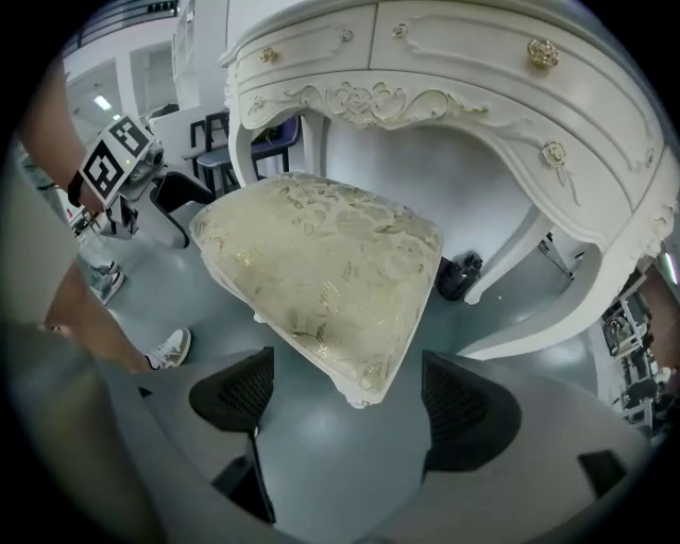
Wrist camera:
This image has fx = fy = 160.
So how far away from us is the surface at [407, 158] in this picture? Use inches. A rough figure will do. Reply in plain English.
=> The surface at [407, 158] appears at a camera distance of 19in.
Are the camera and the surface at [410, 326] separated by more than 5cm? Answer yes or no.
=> yes
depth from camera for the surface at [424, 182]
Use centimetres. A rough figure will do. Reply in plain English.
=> From the viewpoint of this photo, the surface at [424, 182] is 51cm away.
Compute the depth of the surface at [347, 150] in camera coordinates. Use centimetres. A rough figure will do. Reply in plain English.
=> From where the picture was taken, the surface at [347, 150] is about 60cm away.
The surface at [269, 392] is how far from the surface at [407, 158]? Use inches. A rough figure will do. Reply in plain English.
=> Straight-line distance, the surface at [407, 158] to the surface at [269, 392]: 27in.
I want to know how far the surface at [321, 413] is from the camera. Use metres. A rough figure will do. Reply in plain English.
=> Relative to the camera, the surface at [321, 413] sits at a depth of 0.37m.
